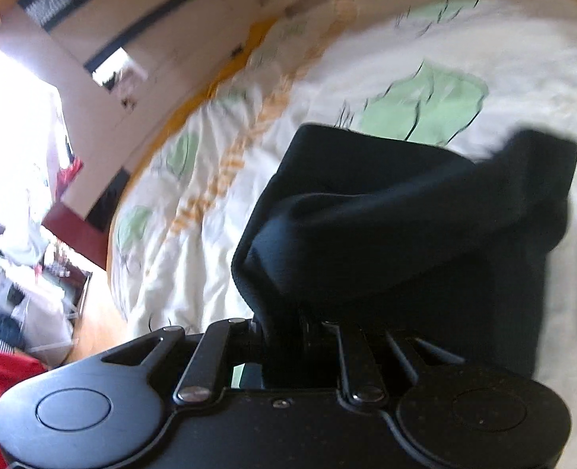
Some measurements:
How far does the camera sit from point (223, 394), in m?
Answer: 0.056 metres
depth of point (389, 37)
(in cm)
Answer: 58.1 centimetres
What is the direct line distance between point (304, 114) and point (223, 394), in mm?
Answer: 605 millimetres
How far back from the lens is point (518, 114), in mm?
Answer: 253 millimetres
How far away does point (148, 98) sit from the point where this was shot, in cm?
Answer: 90.1 centimetres
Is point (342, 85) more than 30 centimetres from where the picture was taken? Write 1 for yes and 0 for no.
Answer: 1
